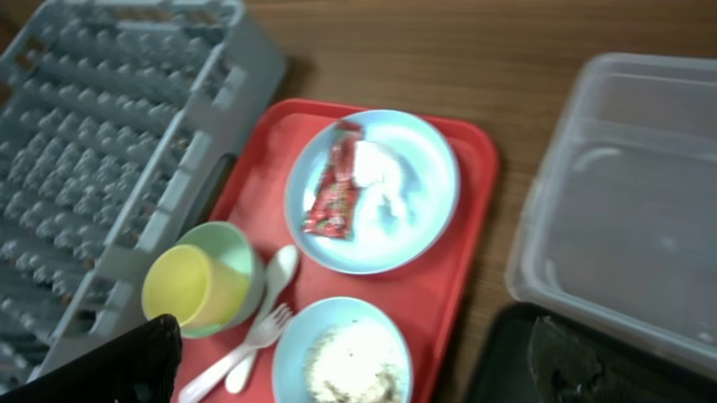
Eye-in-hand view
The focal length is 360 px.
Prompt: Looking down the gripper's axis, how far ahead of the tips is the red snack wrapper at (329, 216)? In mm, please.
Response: About 276 mm

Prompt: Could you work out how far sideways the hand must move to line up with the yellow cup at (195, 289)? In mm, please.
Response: 163 mm left

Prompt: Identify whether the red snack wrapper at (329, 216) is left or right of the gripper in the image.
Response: Left

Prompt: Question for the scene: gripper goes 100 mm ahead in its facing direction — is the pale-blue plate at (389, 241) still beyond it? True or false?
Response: True

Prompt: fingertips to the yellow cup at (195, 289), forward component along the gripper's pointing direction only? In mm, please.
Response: About 222 mm

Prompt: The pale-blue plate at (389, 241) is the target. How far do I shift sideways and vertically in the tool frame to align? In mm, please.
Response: 33 mm right, then 118 mm down

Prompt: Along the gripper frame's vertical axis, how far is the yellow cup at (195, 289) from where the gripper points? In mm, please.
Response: 162 mm down

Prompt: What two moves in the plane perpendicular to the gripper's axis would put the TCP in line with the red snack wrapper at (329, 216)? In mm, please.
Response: 29 mm left, then 106 mm down

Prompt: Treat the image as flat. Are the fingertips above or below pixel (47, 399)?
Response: Above

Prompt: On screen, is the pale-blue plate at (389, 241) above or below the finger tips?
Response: Above

